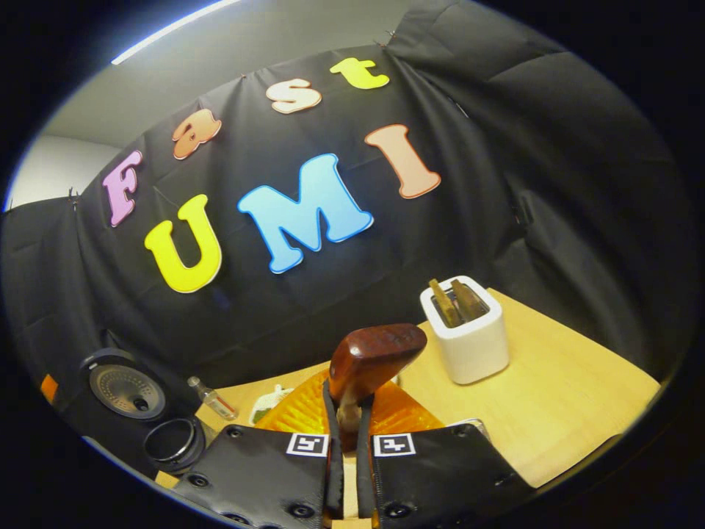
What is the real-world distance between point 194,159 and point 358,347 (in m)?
0.98

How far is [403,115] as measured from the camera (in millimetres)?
718

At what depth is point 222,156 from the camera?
2.240 ft

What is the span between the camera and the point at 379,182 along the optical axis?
2.391 feet

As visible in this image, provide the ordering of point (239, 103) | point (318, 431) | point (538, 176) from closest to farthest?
point (318, 431)
point (538, 176)
point (239, 103)

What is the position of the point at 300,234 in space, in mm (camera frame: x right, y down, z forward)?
(-162, -106, 722)

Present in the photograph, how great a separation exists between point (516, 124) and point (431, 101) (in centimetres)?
37.6

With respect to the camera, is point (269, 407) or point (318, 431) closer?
point (318, 431)

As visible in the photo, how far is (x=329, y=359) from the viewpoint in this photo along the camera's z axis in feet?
2.53

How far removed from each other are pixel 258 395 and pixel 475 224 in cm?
101.0

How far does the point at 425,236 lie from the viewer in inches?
29.68

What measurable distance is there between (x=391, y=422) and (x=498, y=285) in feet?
3.01

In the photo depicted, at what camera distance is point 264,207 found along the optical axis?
0.71m

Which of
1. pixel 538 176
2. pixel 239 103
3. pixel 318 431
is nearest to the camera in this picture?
pixel 318 431

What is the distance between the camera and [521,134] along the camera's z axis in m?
0.47

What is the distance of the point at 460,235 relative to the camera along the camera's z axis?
2.537ft

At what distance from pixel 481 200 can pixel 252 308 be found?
905 millimetres

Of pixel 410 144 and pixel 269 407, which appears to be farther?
pixel 410 144

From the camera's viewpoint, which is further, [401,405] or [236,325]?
[236,325]

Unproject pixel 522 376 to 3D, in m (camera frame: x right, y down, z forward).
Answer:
(0.317, 0.232, 0.302)

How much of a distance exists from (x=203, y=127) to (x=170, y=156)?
19.9 cm

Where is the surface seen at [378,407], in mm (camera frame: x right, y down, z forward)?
(12, 70, 85)

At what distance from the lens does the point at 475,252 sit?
789 mm
